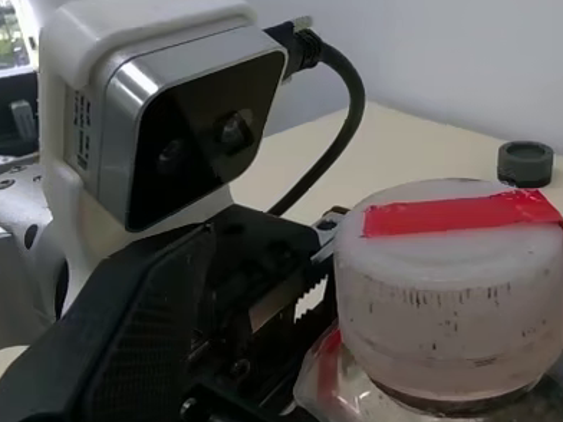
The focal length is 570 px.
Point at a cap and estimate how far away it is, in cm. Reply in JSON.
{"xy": [453, 276], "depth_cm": 8.2}
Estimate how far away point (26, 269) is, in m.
0.17
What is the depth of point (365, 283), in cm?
8.7
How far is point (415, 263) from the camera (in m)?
0.09
